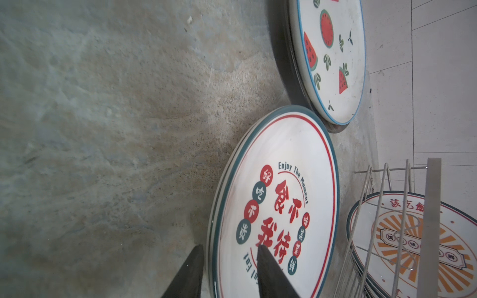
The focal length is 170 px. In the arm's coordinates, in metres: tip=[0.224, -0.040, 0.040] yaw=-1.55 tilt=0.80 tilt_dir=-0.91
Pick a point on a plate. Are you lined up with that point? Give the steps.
Plate: at (327, 27)
Where the gripper would land if lowered vertically: (219, 248)
Offset right in the image ≈ 0.169 m
Offset up in the image ≈ 0.202 m
Image right, in the arm's axes = (cos(yaw), sin(yaw)) = (cos(-1.55), sin(-1.55)) = (0.021, -1.000)
Image up, in the arm's axes = (-sin(yaw), cos(yaw)) = (1.000, 0.021)
Move = offset right × image right + offset up × image up = 0.169 × (0.021, -1.000) + 0.202 × (1.000, 0.021) = (0.206, -0.165) m
Goal = tip + move = (0.224, -0.040) + (0.206, -0.165) = (0.430, -0.205) m
Distance to move = √(0.206² + (-0.165)²) = 0.264 m
Lined up (within 0.02 m)? 0.264 ≥ 0.02, so no
